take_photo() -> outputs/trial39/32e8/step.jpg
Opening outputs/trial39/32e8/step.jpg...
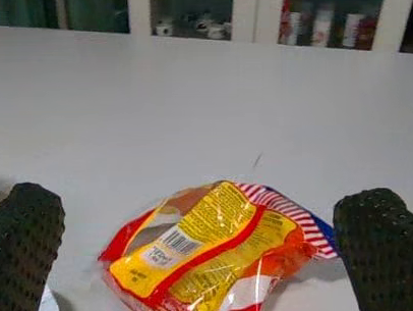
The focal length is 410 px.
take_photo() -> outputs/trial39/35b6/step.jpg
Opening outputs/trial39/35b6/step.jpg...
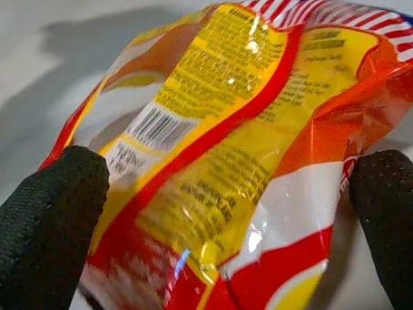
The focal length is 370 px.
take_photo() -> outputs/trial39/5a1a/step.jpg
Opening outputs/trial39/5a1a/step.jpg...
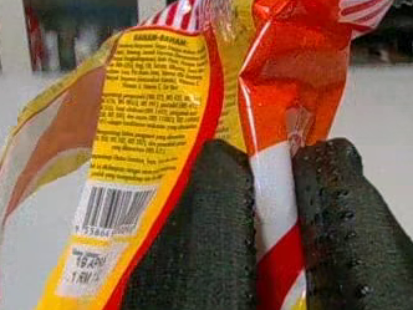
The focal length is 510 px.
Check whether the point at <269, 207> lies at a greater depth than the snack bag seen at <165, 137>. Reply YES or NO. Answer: NO
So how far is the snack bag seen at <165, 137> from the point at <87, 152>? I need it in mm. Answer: approx. 30 millimeters
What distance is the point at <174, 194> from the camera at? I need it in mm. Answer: approx. 124 millimeters
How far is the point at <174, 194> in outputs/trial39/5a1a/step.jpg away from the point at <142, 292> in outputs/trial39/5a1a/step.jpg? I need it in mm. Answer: approx. 60 millimeters
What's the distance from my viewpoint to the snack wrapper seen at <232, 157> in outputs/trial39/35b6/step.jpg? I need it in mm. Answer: approx. 94 millimeters
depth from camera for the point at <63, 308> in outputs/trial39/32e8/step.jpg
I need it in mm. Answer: approx. 206 millimeters
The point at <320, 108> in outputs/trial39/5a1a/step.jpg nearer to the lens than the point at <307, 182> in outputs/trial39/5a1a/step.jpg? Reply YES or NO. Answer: NO
